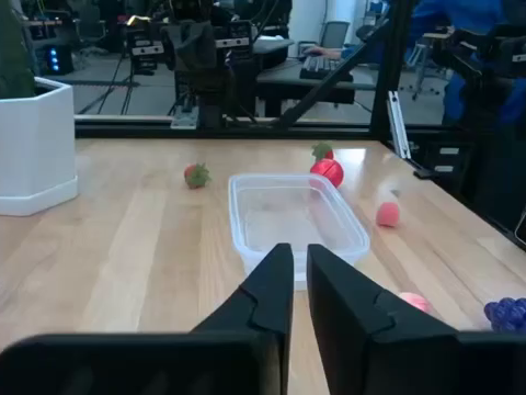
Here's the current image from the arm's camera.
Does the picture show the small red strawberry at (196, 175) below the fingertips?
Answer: no
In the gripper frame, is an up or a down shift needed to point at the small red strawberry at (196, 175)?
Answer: down
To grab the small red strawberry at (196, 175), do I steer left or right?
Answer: left
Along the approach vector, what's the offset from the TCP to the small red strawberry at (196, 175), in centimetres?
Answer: about 38.2 cm
